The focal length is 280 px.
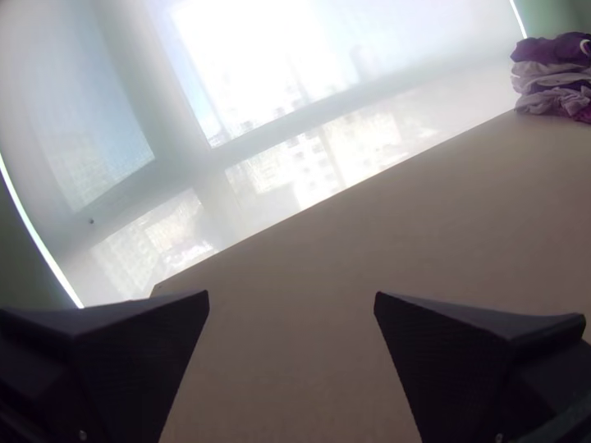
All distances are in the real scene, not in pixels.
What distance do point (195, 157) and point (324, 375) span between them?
1.820 ft

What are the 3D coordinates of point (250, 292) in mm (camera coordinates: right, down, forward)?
(-61, 97, 376)

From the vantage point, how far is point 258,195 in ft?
2.208

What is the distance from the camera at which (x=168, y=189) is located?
0.626m

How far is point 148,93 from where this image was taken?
0.546m

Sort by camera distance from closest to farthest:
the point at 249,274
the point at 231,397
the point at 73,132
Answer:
the point at 231,397, the point at 249,274, the point at 73,132

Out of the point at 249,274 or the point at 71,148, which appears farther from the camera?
the point at 71,148

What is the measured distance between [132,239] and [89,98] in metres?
0.384

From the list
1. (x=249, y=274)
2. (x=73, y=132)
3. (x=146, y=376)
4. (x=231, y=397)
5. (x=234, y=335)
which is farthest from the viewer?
(x=73, y=132)

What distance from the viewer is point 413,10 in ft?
1.950

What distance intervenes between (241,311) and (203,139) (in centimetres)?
42.7

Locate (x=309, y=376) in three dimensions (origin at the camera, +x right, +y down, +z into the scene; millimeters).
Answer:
(13, 131, 214)

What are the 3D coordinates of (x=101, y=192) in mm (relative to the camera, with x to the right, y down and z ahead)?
(-485, -76, 589)

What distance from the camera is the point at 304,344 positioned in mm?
251

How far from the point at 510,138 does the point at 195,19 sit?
0.751 meters

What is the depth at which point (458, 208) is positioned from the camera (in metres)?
0.338

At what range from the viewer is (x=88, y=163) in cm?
56.0

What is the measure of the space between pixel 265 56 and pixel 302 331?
1.916 feet

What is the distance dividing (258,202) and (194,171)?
0.169 meters

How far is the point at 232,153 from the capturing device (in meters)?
0.632

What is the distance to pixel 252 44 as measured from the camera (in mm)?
560

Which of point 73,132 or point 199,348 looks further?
point 73,132

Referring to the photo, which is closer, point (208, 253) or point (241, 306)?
point (241, 306)
